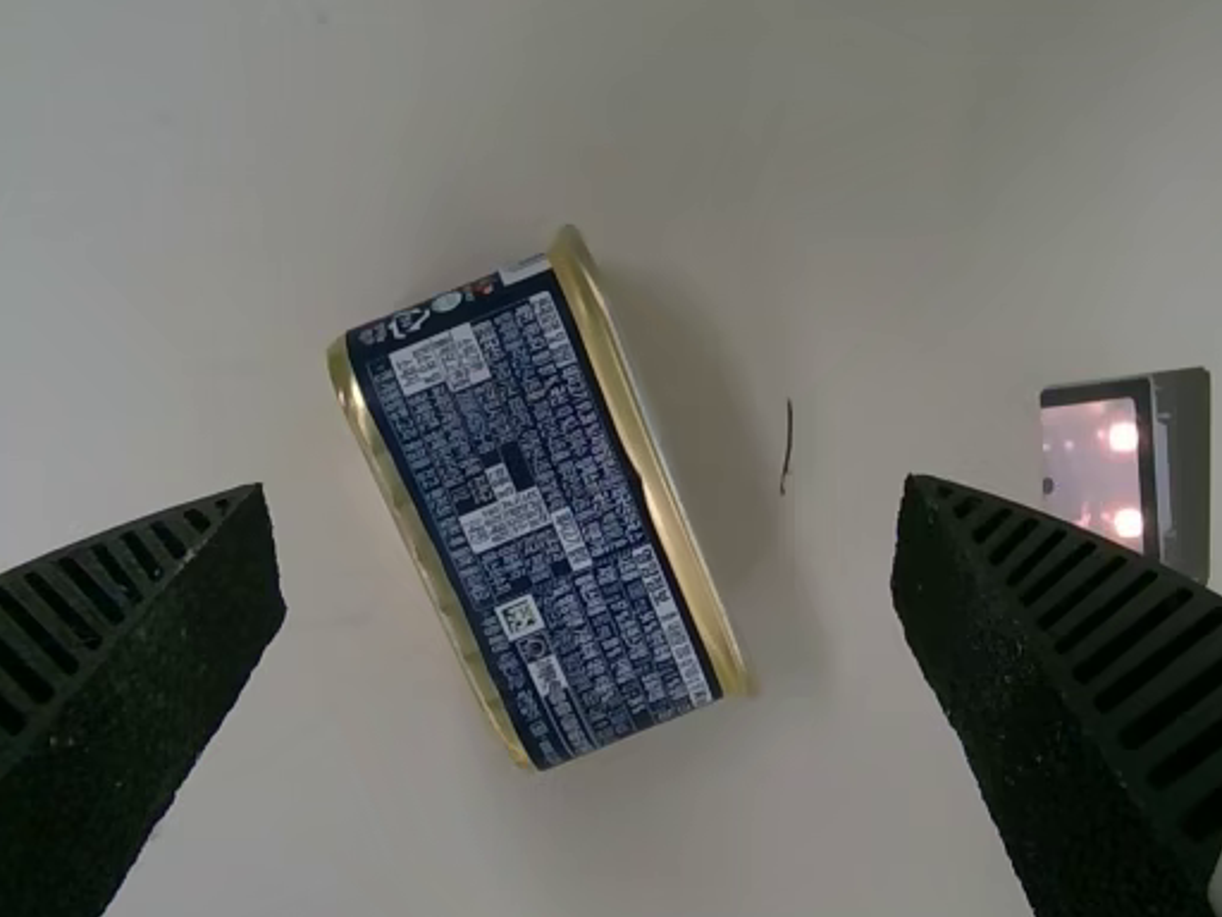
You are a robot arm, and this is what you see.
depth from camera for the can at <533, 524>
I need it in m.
0.169 metres.
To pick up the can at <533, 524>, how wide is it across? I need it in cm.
I'd put it at 4.8 centimetres.
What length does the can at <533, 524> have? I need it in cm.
Probably 8.9 centimetres.
